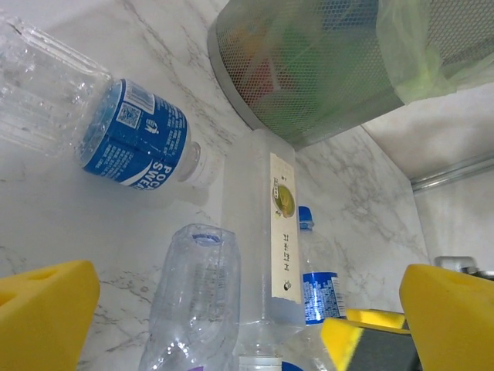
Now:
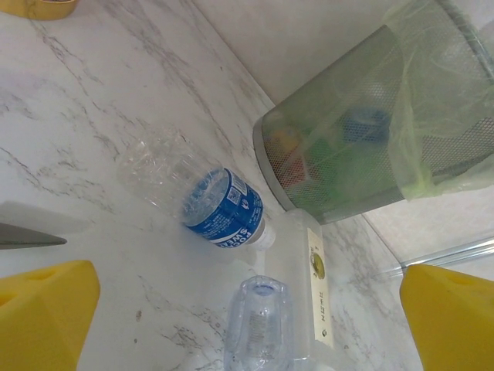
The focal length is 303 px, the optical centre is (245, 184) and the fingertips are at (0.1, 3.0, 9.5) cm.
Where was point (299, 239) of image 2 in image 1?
[258, 168]
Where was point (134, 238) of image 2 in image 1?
out of view
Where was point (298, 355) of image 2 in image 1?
[249, 318]
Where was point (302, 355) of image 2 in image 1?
[255, 318]
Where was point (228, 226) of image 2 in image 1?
[132, 161]
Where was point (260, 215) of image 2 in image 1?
[181, 140]
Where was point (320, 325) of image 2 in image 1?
[282, 277]
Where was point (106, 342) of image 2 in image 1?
out of view
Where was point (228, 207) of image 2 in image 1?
[123, 133]
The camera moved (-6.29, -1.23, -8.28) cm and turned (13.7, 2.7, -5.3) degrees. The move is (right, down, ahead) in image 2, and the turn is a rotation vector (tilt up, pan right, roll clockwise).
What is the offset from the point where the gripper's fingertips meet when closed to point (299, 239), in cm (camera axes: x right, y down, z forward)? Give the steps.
Same point in image 1: (258, 168)
Lens distortion: small
With the camera's turn undone = (258, 168) rotated by (-13.7, -2.7, 5.3) degrees = (242, 242)
Parallax in x = 242 - 299 = -57 px
Pixels from centre = 242 - 245 = -3 px
Depth = (focal length * move right - pixels from centre * move ahead) / parallax = (303 * (-6.29) - (-3) * (-8.28)) / (-57) = (-1905.87 - 24.84) / (-57) = -1930.71 / (-57) = 33.9 cm
Right of the camera = (x - centre x) * depth / focal length = (299 - 245) * 33.9 / 303 = 6.0 cm
Down from the camera = (y - centre y) * depth / focal length = (239 - 184) * 33.9 / 303 = 6.2 cm
From the fingertips = (right, down, depth) - fingertips = (6.0, 6.2, 33.9) - (0.1, 3.0, 9.5) = (5.9, 3.2, 24.4) cm
Between the fingers? no
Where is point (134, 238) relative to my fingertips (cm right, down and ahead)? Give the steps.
Same point in image 1: out of view, so can't triangulate
Depth by eye ~ 23.6 cm
Right of the camera = (x - centre x) * depth / focal length = (134 - 245) * 23.6 / 303 = -8.6 cm
Down from the camera = (y - centre y) * depth / focal length = (238 - 184) * 23.6 / 303 = 4.2 cm
From the fingertips = (right, down, depth) - fingertips = (-8.6, 4.2, 23.6) - (0.1, 3.0, 9.5) = (-8.7, 1.2, 14.1) cm
Between the fingers? no
